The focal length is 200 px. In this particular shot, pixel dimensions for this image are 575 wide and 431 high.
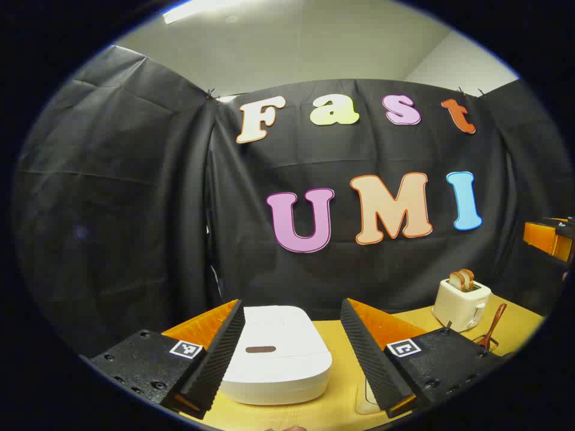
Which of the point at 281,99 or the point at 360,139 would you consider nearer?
the point at 360,139

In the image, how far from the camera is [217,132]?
90.3 cm

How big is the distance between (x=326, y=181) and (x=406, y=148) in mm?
390

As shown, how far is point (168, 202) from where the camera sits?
634mm

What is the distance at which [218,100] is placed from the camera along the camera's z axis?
96.9cm

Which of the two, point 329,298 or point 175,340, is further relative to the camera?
point 329,298

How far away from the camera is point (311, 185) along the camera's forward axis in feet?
2.547

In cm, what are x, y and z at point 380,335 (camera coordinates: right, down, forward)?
(5.4, 7.9, 8.1)

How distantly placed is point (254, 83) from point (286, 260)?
1173mm

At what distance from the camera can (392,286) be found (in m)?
0.661

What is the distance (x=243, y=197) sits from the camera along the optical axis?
86.9 cm

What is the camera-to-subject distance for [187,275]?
2.248ft

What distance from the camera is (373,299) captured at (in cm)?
68.3

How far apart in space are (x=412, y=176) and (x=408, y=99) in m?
0.483

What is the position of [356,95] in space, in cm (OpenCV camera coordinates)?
(32.7, -66.3, 71.3)

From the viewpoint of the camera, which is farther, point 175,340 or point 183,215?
point 183,215

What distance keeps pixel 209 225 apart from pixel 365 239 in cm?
68.4
